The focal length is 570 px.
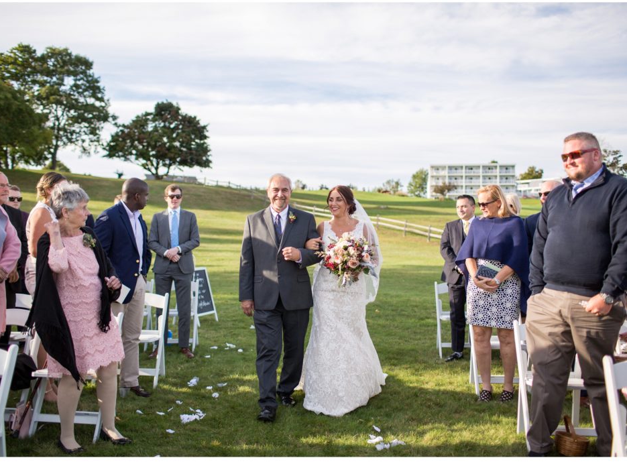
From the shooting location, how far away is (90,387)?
6583 millimetres

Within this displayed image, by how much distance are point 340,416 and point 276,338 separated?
101 cm

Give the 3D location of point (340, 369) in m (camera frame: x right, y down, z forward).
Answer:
(0.28, 1.42, 6.01)

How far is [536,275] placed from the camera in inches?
189

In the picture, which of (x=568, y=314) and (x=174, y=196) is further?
(x=174, y=196)

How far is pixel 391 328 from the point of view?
10.3 metres

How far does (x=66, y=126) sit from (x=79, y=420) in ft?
186

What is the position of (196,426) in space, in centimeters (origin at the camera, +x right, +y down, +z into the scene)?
(-111, 183, 541)

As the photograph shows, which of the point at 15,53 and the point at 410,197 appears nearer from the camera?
the point at 15,53

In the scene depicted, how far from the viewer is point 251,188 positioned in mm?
63371

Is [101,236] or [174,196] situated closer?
[101,236]

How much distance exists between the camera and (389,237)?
112 ft

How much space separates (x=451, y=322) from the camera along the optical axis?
811 centimetres

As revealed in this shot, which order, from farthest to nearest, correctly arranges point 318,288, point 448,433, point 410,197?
point 410,197 > point 318,288 > point 448,433

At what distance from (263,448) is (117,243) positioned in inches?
117

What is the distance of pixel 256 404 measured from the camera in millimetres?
6107

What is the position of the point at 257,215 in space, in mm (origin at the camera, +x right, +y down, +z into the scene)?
(-604, -208, 6084)

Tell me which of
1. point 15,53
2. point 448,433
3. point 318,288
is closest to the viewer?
point 448,433

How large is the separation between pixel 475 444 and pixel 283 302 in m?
2.26

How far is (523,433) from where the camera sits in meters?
5.19

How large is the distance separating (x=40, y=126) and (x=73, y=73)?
1274 centimetres

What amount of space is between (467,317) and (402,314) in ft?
18.2

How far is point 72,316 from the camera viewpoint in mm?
4633
